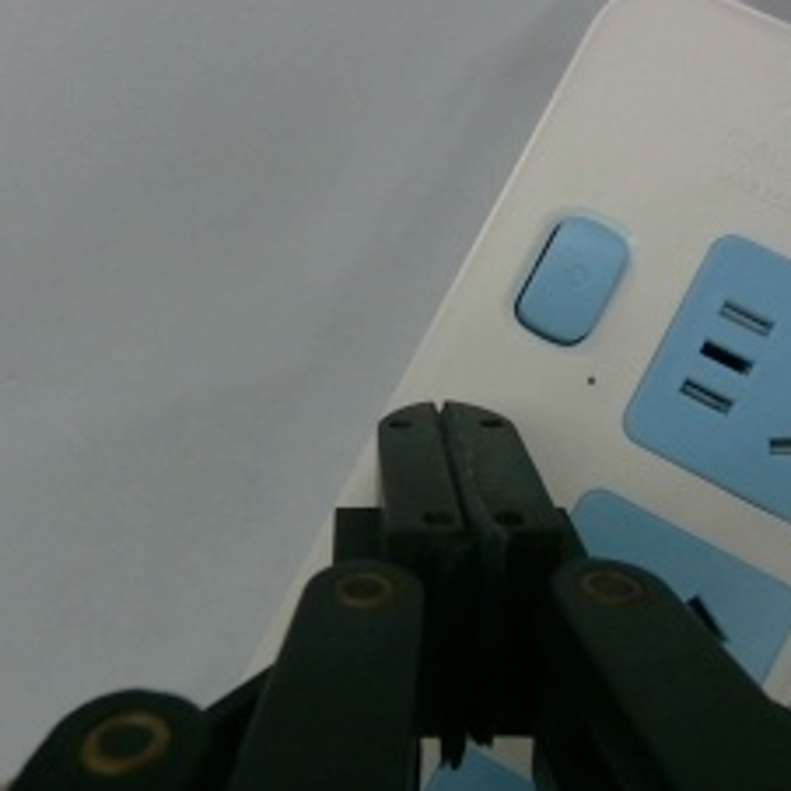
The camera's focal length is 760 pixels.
Scanned at equal distance, which of the blue switch or the socket would fill fewer pixels of a time-of-flight sensor's image?
the blue switch
If someone claimed the blue switch is smaller than the socket, would they be in error?
no
If the blue switch drifted to the left in the image, would it gain clearance from the socket?
yes
If the centre marker had to be moved to sit on the blue switch, should the marker go left or right?
right
With y growing downward, would a filter keeping objects whose y is smaller than the y of the strip keep the socket?
no
